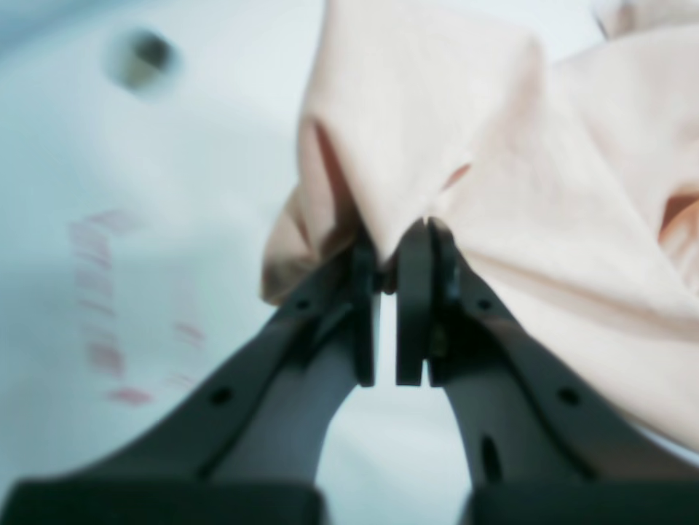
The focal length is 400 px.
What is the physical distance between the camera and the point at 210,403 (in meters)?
0.065

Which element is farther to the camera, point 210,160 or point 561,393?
point 210,160

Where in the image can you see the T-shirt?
[581,219]

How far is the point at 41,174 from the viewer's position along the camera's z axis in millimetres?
433

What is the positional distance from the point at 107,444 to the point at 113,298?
118mm

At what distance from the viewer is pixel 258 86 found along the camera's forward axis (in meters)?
0.389

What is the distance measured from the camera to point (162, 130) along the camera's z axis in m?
0.407

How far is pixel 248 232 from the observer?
13.78 inches

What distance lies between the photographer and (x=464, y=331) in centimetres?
8.4

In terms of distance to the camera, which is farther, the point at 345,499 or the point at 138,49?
the point at 138,49

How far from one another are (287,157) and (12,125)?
324mm

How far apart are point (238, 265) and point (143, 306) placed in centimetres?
9.1

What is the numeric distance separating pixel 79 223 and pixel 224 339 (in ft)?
0.637

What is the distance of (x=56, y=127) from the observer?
1.462ft

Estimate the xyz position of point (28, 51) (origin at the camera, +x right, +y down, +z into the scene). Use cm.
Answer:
(-36.1, -24.0, 49.5)

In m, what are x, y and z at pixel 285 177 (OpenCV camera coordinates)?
(-0.053, -0.073, 0.354)

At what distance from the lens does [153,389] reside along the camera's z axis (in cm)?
33.6

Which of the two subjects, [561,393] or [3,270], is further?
[3,270]
